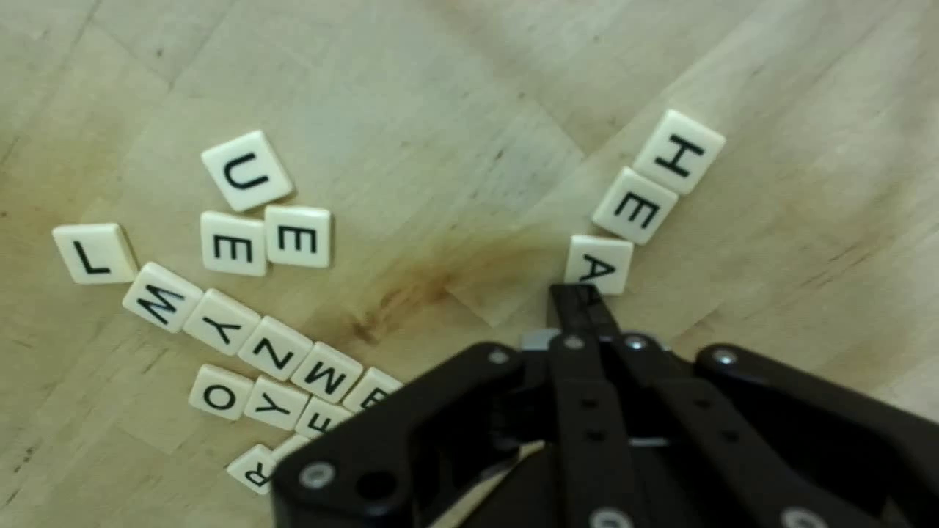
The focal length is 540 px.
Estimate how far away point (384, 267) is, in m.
0.170
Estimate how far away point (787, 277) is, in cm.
17.3
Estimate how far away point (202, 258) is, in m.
0.168
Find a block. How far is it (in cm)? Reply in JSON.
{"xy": [243, 163], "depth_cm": 15.0}
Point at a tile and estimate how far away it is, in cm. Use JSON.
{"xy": [683, 147], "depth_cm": 15.1}
